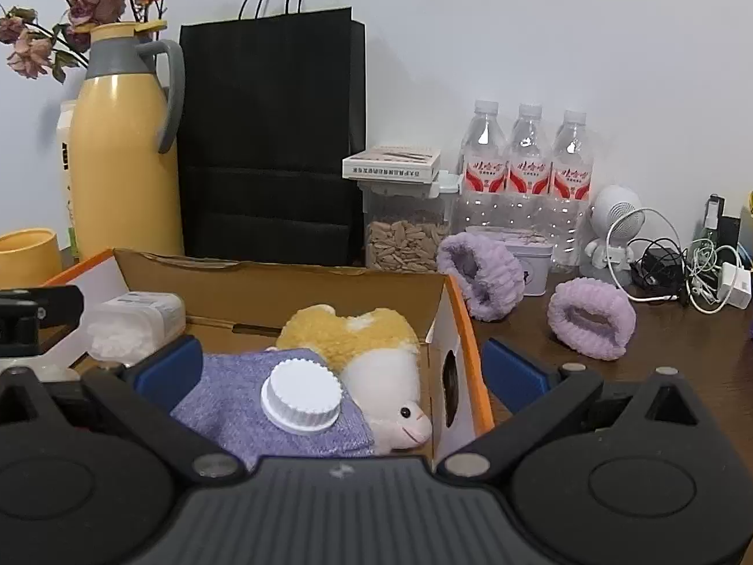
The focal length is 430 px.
Considering only width, is the white ribbed cap at (302, 398) too wide to pass between fingers opened to 20 mm? Return JSON.
=> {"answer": true}
To land on the white ribbed cap at (302, 398), should the black bag at (273, 112) move up or down on screen? Return JSON.
=> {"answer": "down"}
camera-relative depth of the black bag at (273, 112) versus the purple cloth at (222, 408): farther or closer? Return JSON.
=> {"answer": "farther"}
To be at the white ribbed cap at (302, 398), must the black bag at (273, 112) go farther from the camera or closer to it? Return JSON.
=> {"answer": "closer"}
